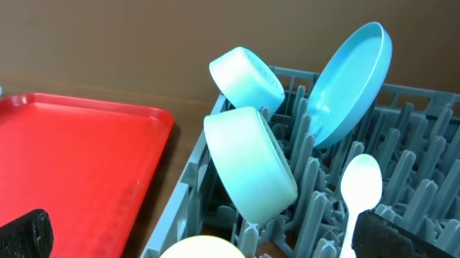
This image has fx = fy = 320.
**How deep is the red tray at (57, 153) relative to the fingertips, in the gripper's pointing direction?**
approx. 297 millimetres

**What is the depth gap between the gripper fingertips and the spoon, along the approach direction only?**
approx. 162 millimetres

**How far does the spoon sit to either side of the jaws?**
142 millimetres to the right

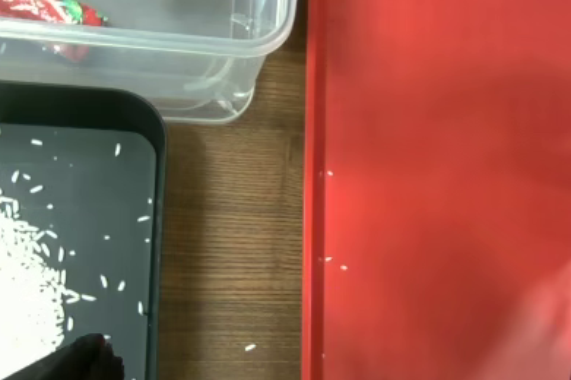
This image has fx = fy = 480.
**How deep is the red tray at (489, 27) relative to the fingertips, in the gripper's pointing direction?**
approx. 286 millimetres

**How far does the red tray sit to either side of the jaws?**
103 millimetres to the right

